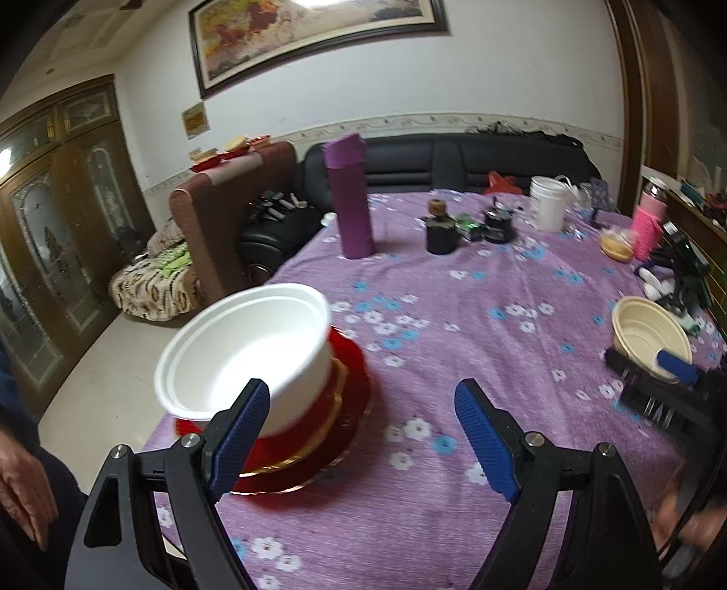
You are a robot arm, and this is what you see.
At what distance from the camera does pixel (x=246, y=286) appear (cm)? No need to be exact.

150

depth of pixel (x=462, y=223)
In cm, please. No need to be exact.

51

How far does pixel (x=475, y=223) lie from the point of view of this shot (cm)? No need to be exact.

51

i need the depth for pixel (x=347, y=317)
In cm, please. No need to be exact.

38

